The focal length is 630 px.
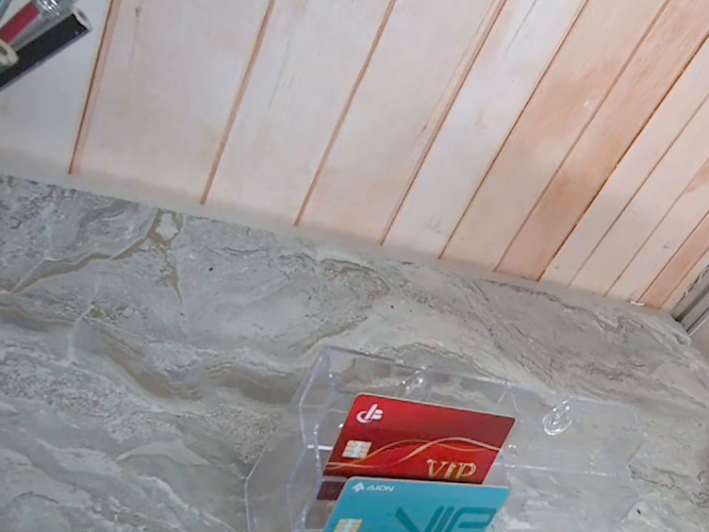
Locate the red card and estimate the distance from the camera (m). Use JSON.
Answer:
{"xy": [417, 439], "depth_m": 0.284}

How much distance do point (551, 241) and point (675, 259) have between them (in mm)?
206

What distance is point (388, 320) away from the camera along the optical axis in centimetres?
47.0

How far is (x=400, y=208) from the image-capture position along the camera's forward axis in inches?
22.07

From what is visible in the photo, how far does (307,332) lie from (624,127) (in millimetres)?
349

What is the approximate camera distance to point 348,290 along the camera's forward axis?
0.476m

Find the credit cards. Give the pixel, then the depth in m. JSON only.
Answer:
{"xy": [407, 519], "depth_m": 0.280}

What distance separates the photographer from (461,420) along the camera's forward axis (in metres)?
0.285

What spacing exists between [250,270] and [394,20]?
183 millimetres

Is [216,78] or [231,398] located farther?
[216,78]

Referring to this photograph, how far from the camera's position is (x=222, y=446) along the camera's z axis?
1.126 ft

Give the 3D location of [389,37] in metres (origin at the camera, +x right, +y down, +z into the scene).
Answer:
(0.030, -0.143, 0.470)

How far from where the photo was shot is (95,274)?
15.57 inches

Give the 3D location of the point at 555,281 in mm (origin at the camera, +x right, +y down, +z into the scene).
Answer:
(218, 14, 671)

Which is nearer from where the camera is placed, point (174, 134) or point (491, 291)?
point (174, 134)

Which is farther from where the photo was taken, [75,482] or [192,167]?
[192,167]

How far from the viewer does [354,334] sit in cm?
44.6

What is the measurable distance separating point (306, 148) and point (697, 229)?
0.465 metres

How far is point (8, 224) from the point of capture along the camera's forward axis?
396 millimetres
